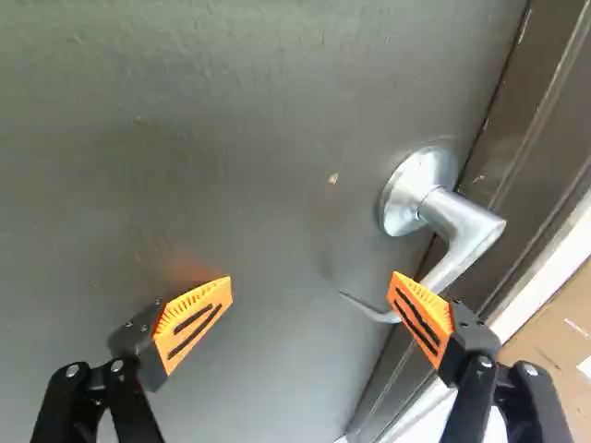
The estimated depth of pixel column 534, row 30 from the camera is 6 in.
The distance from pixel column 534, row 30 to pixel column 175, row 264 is 12 in.
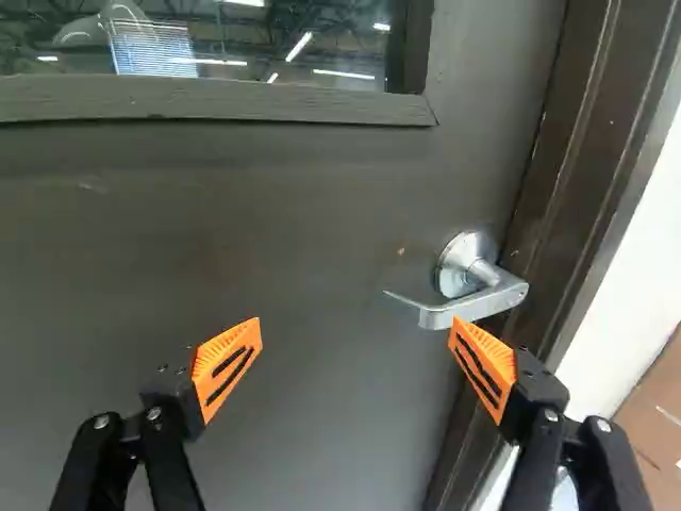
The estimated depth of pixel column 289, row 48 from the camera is 7 in.
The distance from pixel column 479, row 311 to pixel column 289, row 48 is 10 in.
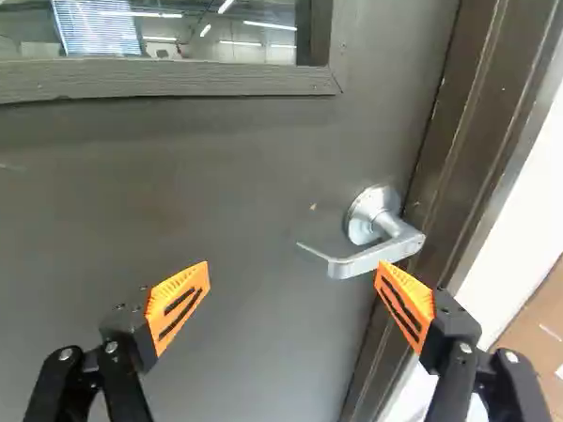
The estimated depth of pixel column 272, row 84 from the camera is 7 in.
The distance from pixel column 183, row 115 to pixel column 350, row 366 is 23 in.
